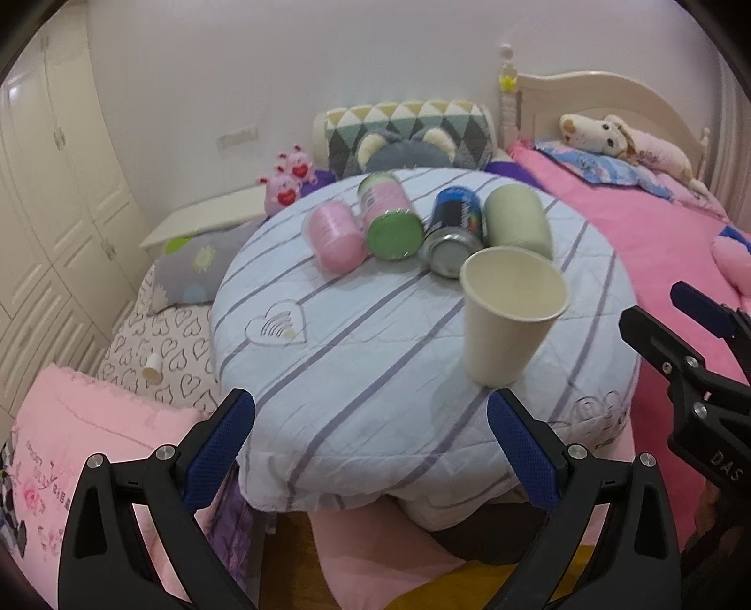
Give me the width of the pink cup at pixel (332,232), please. 5.5 cm
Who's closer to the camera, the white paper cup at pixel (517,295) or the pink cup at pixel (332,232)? the white paper cup
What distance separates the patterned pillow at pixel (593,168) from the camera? 74.2 cm
